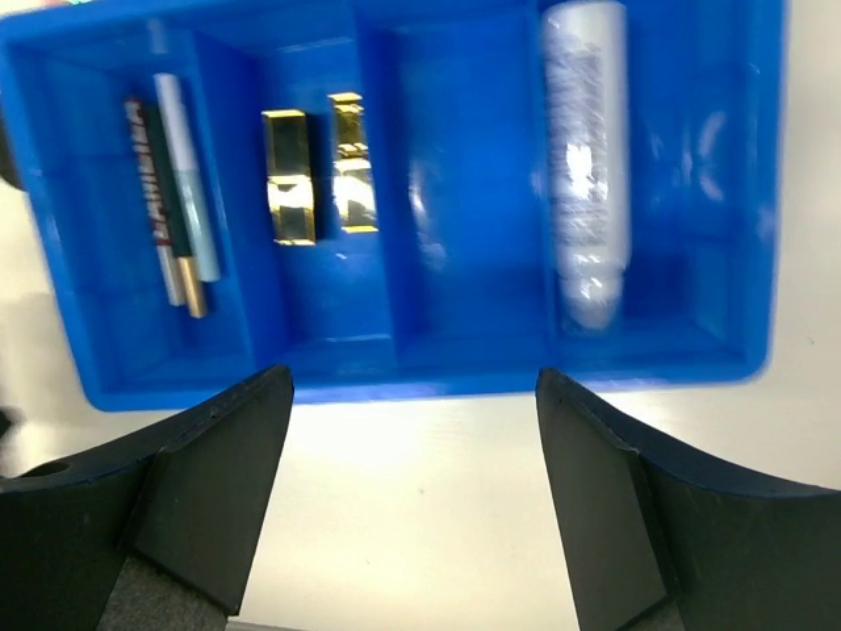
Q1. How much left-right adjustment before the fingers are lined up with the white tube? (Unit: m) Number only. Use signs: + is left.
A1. -0.079

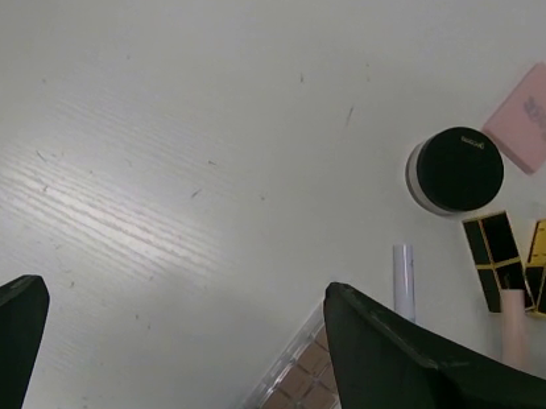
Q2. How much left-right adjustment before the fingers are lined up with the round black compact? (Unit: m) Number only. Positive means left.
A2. -0.187

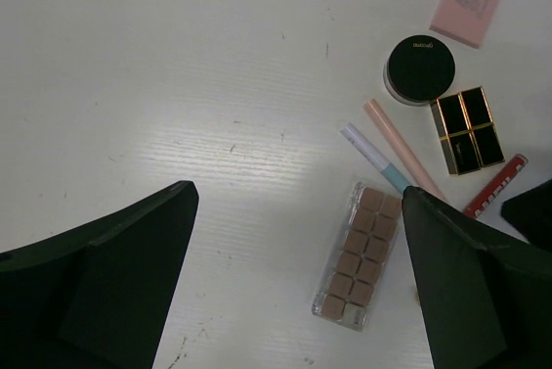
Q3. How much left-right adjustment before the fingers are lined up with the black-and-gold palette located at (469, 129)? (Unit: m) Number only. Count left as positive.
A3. -0.150

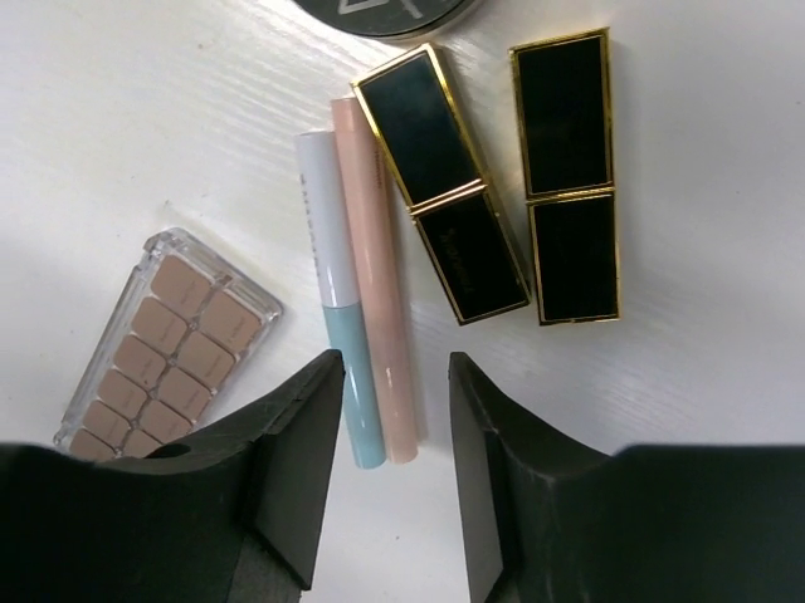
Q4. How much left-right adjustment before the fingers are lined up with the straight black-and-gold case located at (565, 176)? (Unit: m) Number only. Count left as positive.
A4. -0.044

